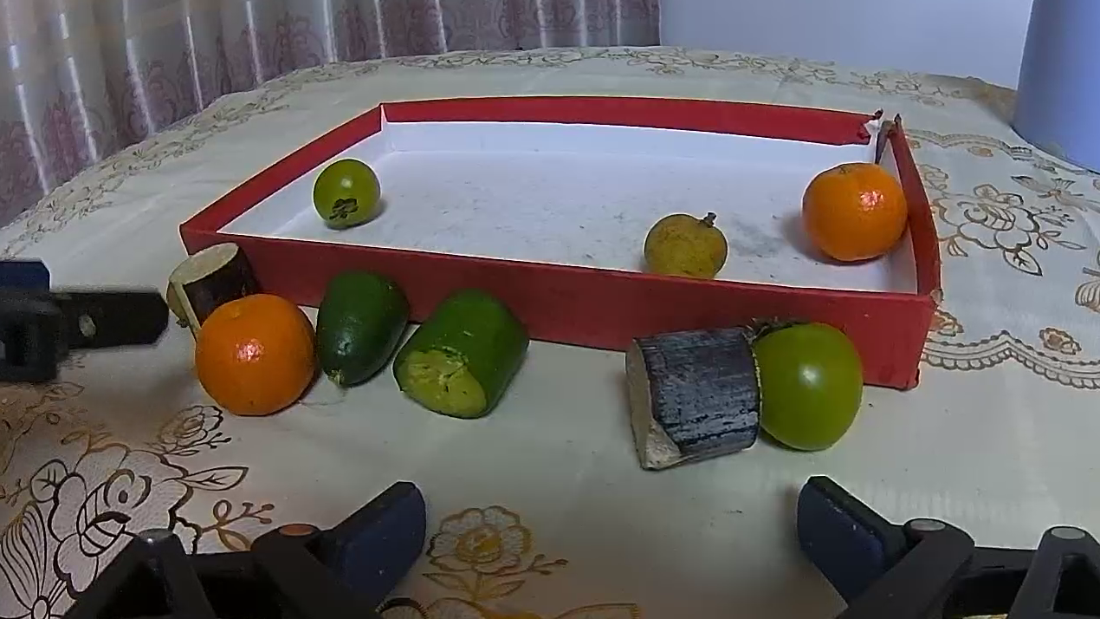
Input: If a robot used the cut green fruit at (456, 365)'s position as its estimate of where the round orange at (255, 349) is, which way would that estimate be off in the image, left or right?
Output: right
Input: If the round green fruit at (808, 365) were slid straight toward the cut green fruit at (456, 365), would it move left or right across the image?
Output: left
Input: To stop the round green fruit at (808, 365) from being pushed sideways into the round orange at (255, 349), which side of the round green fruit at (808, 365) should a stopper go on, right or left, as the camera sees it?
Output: left
